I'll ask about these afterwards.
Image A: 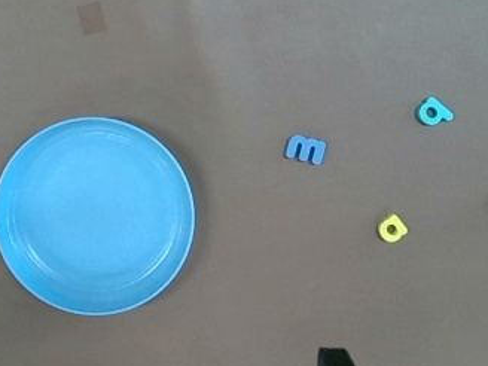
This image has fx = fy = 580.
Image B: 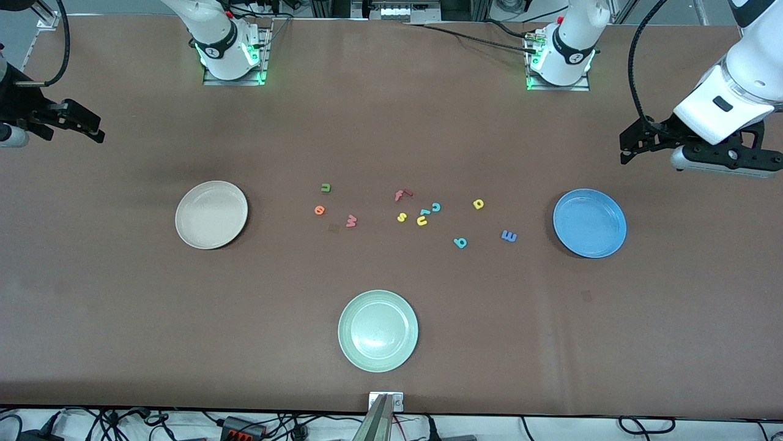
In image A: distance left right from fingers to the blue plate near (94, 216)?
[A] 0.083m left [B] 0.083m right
A
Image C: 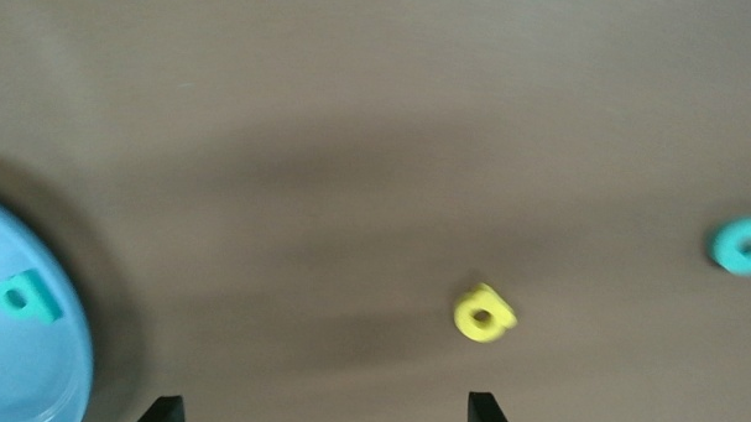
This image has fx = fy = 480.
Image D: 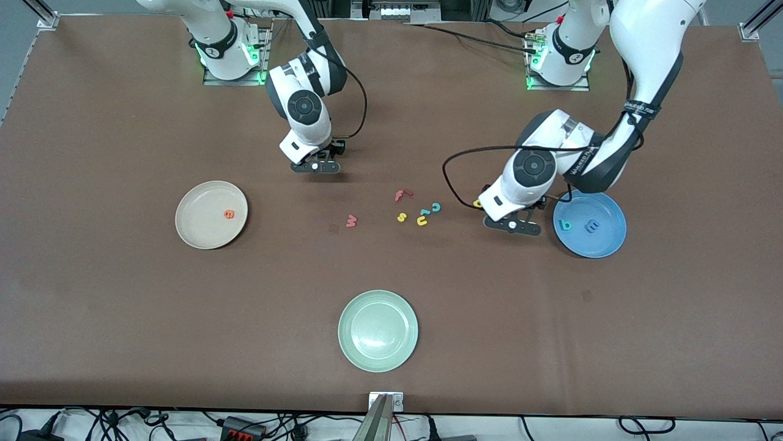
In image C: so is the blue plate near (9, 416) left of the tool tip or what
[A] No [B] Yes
B
